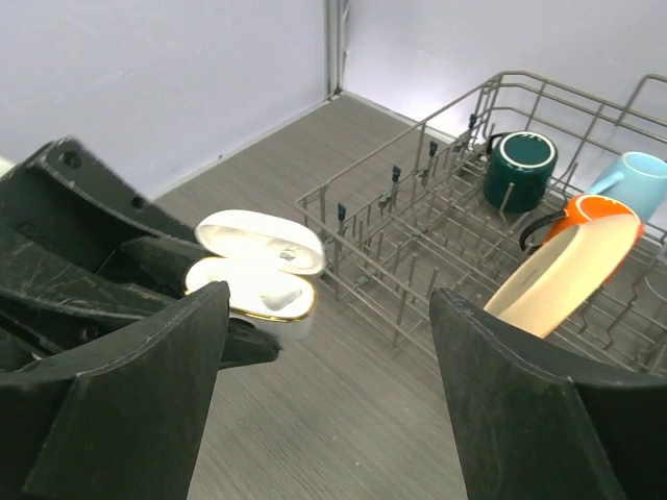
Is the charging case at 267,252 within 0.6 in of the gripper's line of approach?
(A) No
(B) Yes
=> (A)
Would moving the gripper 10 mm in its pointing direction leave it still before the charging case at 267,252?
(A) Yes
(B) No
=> (A)
